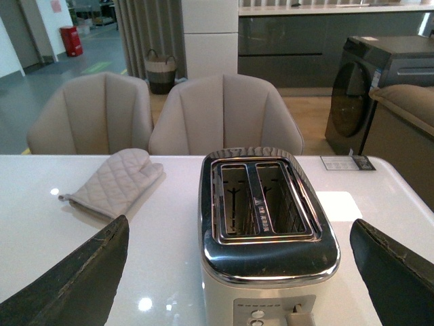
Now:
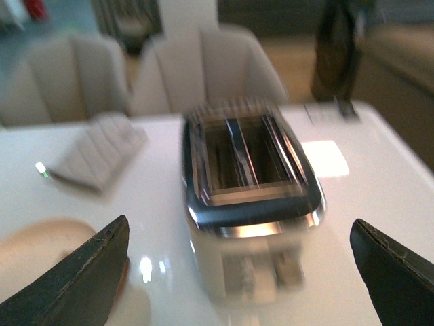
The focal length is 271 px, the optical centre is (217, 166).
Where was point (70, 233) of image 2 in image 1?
hidden
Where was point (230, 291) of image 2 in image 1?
out of view
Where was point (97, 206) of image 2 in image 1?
hidden
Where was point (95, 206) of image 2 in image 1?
hidden
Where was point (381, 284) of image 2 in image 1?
on the gripper
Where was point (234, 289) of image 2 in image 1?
out of view
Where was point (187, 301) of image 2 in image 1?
out of view
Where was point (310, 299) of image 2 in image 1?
out of view
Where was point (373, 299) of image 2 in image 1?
on the gripper
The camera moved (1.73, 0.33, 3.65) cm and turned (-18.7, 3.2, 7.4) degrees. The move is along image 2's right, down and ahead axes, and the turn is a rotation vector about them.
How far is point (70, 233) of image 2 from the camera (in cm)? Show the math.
Same point in image 1: hidden, so can't triangulate
Depth by eye: about 43.7 cm
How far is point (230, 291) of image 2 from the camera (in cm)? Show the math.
Same point in image 1: out of view, so can't triangulate
Depth by eye: about 33.6 cm
